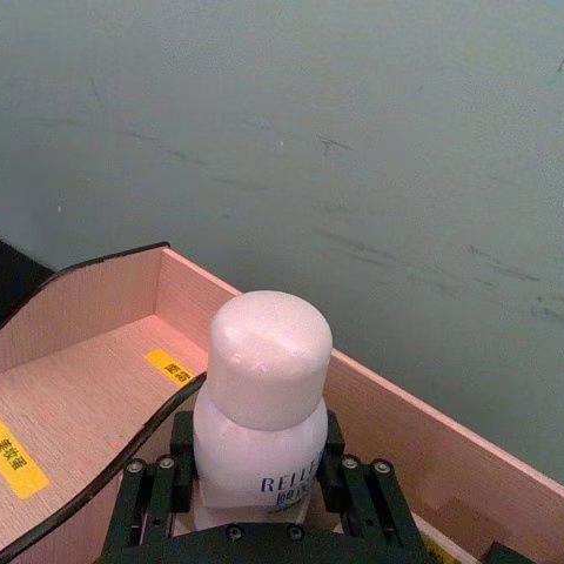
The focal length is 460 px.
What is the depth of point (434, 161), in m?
0.269
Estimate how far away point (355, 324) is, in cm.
33.4
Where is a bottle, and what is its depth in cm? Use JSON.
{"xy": [261, 411], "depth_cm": 12.4}
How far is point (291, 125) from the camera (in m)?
0.312
